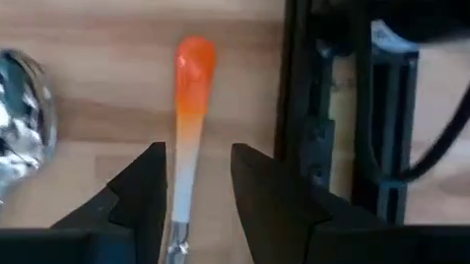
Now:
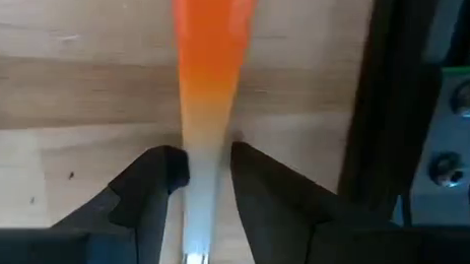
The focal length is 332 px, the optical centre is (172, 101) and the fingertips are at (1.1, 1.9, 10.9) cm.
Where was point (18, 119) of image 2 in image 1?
[88, 136]
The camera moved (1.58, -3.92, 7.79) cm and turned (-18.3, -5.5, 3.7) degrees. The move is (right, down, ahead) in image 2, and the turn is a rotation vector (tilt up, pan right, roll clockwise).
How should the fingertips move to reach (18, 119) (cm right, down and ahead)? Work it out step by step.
In image 1: (88, 136)
Lens distortion: small
With the camera's turn undone = (88, 136) rotated by (18.3, 5.5, -3.7) degrees = (119, 33)
Disparity in x = 119 − 18 = 101 px
Pixels from centre = 119 − 172 = -53 px
Depth = (focal length × move right − pixels from centre × move ahead) / disparity = (332 × 1.58 − (-53) × 7.79) / 101 = (524.56 − (-412.87)) / 101 = 937.43 / 101 = 9.3 cm
Right of the camera = (x − centre x) × depth / focal length = (18 − 172) × 9.3 / 332 = -4.3 cm
Down from the camera = (y − centre y) × depth / focal length = (119 − 101) × 9.3 / 332 = 0.5 cm
From the fingertips = (right, down, depth) − fingertips = (-4.3, 0.5, 9.3) − (1.1, 1.9, 10.9) = (-5.4, -1.4, -1.6) cm
Would the fingertips close on that exact spot? no
